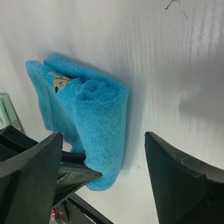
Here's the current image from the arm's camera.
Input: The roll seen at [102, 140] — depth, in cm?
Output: approx. 18.6 cm
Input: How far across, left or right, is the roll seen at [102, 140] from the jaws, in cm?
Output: 0.1 cm left
